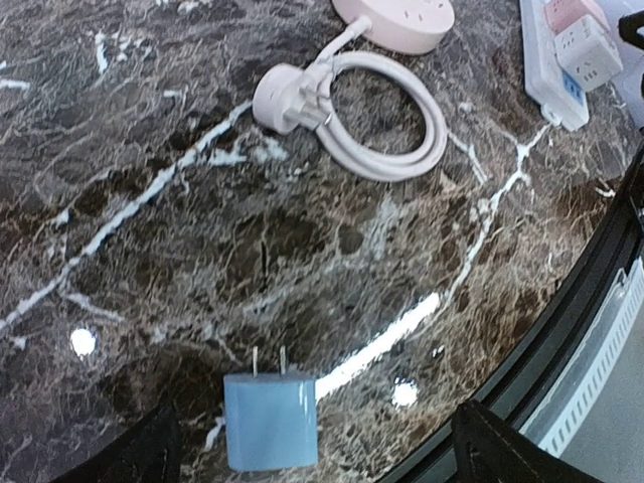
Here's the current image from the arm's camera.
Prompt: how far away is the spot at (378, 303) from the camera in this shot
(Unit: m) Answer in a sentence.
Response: It's about 0.19 meters away.

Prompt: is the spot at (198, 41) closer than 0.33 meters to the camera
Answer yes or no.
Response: yes

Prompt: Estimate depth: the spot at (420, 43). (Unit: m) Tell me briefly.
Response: Estimated at 0.23 meters.

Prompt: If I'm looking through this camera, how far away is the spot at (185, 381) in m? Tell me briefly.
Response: Somewhere near 0.15 meters.

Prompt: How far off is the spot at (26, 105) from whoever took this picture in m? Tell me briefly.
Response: Somewhere near 0.15 meters.

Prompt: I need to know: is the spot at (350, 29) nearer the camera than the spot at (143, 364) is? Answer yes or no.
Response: no

